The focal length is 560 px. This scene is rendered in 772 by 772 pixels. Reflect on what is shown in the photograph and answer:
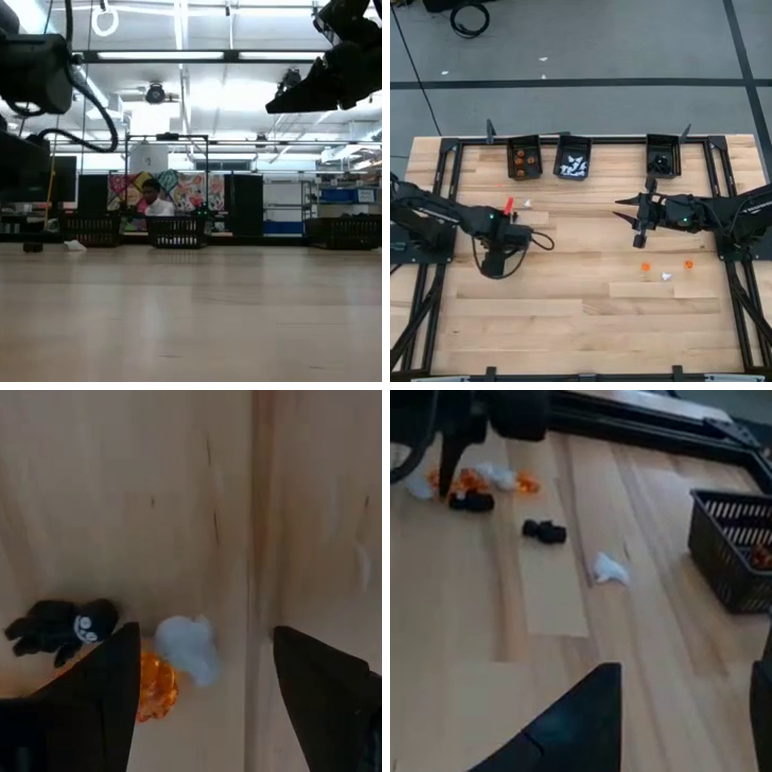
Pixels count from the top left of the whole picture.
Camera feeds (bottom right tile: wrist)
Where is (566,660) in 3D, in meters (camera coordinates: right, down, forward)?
(-0.008, 0.050, 0.354)

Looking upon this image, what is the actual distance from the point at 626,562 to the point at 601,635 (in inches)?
3.62

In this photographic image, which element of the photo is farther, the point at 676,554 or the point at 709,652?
the point at 676,554

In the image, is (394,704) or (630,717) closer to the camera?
(394,704)

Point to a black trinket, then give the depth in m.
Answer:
(543, 533), 0.441 m

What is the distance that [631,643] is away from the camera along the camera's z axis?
0.381m

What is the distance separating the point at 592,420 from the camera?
0.613m

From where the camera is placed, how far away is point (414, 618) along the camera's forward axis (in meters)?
0.349

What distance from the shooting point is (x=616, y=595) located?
1.368 feet

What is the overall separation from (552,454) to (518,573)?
19.9cm

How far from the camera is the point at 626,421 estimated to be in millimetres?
636

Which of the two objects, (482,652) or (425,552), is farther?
(425,552)

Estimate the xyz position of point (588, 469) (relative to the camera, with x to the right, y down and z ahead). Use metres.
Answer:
(0.009, -0.110, 0.559)

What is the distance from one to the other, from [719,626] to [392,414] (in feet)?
0.868

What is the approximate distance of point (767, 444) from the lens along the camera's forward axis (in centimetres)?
305.5

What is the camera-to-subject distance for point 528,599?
0.389 metres

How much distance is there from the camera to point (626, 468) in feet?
1.920

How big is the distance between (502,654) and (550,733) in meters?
0.276
